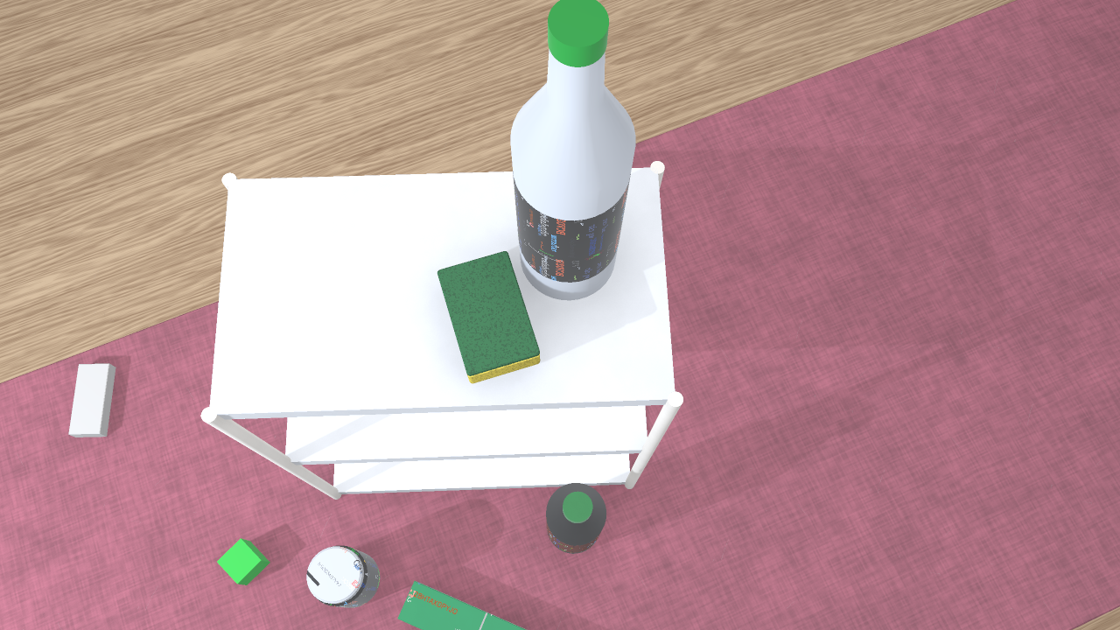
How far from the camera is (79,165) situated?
6.918ft

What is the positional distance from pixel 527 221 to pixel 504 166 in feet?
5.01

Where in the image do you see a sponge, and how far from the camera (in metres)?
(489,317), 0.691 metres

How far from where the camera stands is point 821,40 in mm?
2233

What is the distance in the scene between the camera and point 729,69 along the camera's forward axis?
7.235 feet

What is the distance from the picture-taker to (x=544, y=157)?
53.6 cm

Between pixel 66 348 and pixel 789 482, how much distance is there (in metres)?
1.58

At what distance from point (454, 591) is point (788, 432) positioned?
443mm

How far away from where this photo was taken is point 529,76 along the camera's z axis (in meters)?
2.19

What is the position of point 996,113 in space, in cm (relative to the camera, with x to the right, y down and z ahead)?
(60.2, -27.8, 128.4)

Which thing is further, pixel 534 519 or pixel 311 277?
pixel 534 519

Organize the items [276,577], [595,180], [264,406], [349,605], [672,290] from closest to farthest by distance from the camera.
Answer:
[595,180]
[264,406]
[349,605]
[276,577]
[672,290]

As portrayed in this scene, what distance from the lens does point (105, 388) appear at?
1.13m

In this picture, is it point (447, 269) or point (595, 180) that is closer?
point (595, 180)

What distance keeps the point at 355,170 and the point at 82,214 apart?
0.61 metres

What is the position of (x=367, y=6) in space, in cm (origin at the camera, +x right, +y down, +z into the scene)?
(-46.5, -74.7, 225.3)

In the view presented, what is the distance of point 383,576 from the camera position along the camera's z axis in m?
1.08

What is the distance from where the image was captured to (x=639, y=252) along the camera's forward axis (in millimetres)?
740
